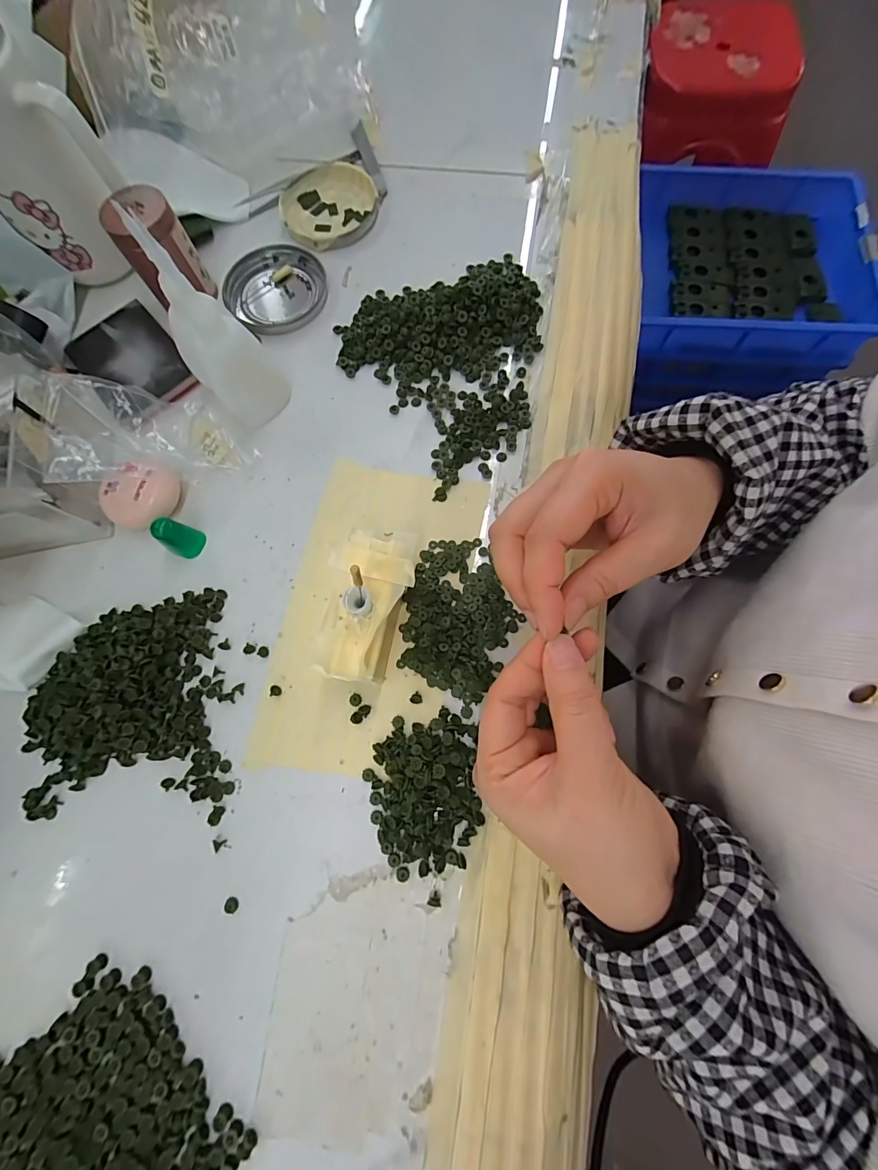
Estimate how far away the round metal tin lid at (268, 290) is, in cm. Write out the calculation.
Edges: (221, 289), (327, 289)
True size ≈ 8.4 cm
Size in pixels = 327 - 221 = 106 px
Focal length ≈ 420 px
Distance = focal length · true size / size in pixels = 420 · 8.4 / 106 = 33.3 cm
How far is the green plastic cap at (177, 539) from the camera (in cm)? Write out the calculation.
Edges: (150, 526), (203, 549)
True size ≈ 3.7 cm
Size in pixels = √((203 - 150)² + (549 - 526)²) = 58 px
Distance = focal length · true size / size in pixels = 420 · 3.7 / 58 = 26.8 cm
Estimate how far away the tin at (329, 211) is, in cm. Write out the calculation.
Edges: (278, 206), (379, 206)
True size ≈ 8.3 cm
Size in pixels = 379 - 278 = 101 px
Distance = focal length · true size / size in pixels = 420 · 8.3 / 101 = 34.5 cm
